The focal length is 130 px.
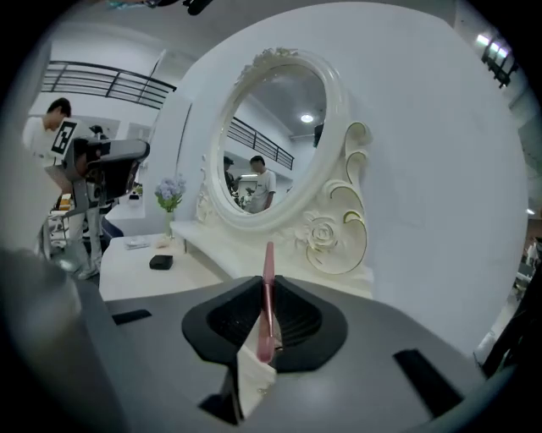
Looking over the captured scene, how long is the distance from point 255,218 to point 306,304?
0.285 meters

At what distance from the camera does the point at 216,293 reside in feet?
0.238

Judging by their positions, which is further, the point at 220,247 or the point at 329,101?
the point at 220,247

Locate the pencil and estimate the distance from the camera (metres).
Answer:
(268, 296), 0.098 metres

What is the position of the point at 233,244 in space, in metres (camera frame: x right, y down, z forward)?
(-0.122, 0.096, 0.387)

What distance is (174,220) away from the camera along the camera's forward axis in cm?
57.6

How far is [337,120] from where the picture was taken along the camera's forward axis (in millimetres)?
209

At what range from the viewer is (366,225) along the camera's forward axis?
0.195 metres

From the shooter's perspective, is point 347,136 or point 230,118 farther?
point 230,118

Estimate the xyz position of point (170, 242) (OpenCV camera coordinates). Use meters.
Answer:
(-0.427, 0.118, 0.451)

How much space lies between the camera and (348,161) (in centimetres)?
20.9

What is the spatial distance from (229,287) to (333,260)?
22.0 centimetres

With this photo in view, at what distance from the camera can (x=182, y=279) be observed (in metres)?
0.289

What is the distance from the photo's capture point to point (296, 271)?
0.886 ft

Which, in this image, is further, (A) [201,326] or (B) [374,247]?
(B) [374,247]

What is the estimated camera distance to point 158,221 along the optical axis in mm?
894

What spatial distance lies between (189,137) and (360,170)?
1.165 metres

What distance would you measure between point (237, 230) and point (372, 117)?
1.467 feet
